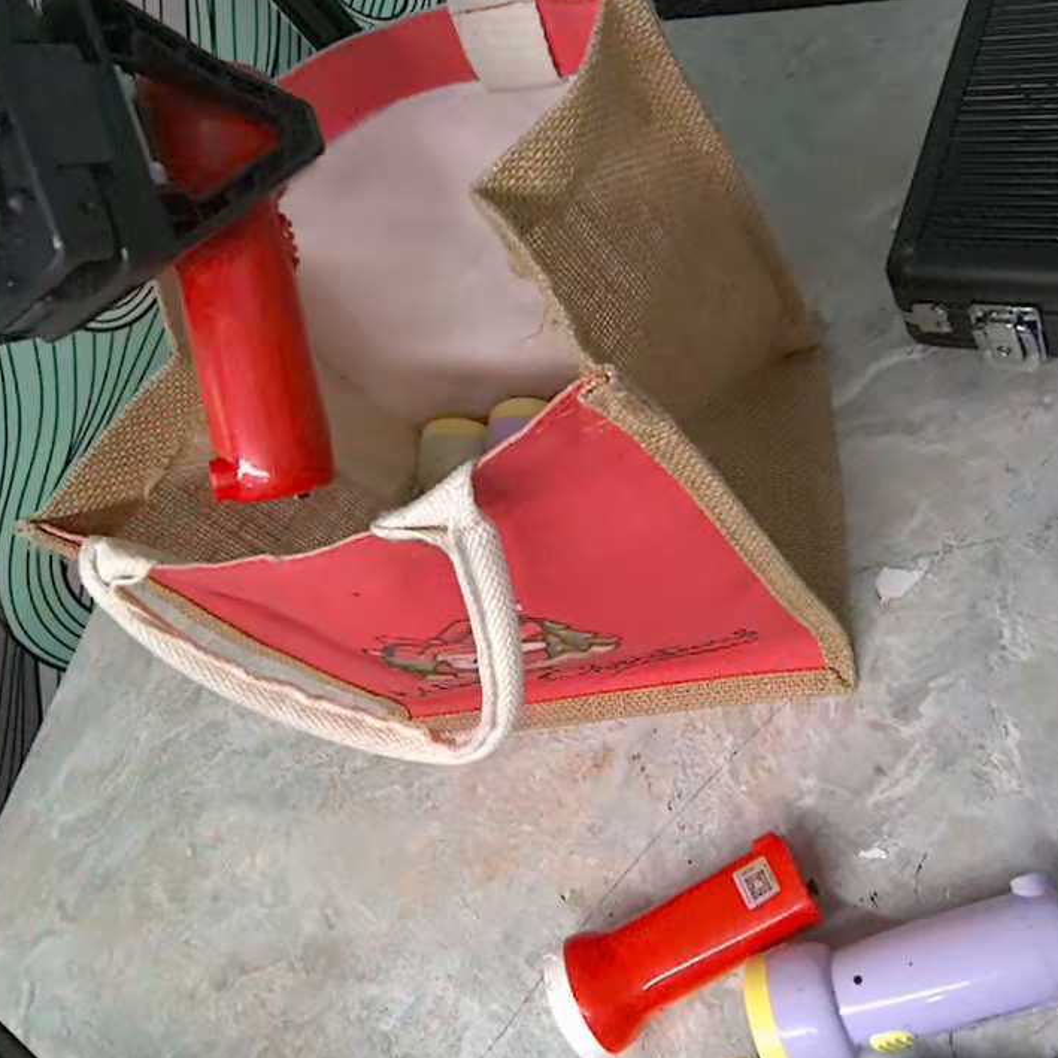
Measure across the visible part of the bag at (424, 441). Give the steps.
Real span ≈ 26.2 cm
Opposite edges: (351, 40), (482, 756)
Apparent span = √((482 - 351)² + (756 - 40)²) = 728 px
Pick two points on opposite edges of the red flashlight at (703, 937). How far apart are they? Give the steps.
Real span ≈ 11.7 cm
Opposite edges: (554, 1016), (806, 883)
Apparent span = √((806 - 554)² + (1016 - 883)²) = 285 px
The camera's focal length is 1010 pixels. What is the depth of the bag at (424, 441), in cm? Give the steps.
Depth = focal length · real span / apparent span = 1010 · 26.2 / 728 = 36.3 cm
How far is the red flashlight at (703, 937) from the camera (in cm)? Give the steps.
Depth = focal length · real span / apparent span = 1010 · 11.7 / 285 = 41.5 cm
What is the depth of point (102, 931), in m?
0.616
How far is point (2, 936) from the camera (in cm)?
65.7
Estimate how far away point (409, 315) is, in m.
0.520
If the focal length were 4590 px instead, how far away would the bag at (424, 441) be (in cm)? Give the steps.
Depth = focal length · real span / apparent span = 4590 · 26.2 / 728 = 165.2 cm
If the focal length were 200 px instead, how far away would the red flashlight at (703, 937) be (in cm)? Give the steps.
Depth = focal length · real span / apparent span = 200 · 11.7 / 285 = 8.2 cm
